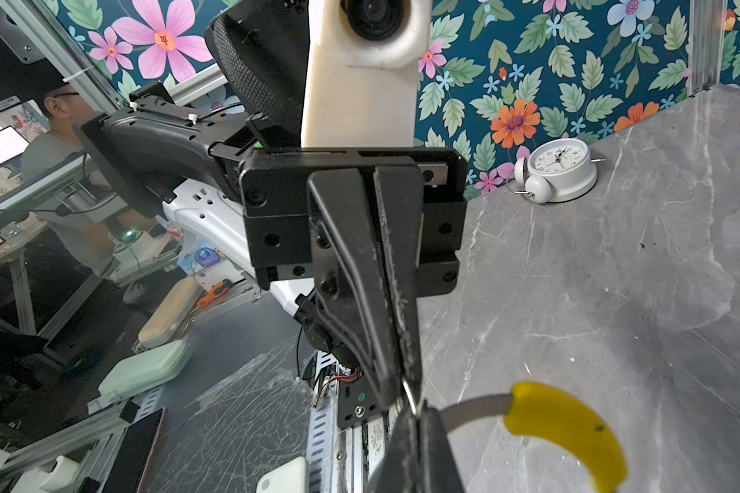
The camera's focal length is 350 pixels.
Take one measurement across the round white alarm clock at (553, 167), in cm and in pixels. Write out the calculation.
Real size ≈ 11.3 cm
Edge pixels: (544, 144), (566, 200)
Size in the image = √((566 - 544)² + (200 - 144)²) = 60 px
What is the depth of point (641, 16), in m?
0.661
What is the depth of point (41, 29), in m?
0.517
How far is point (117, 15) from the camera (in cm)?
54.2
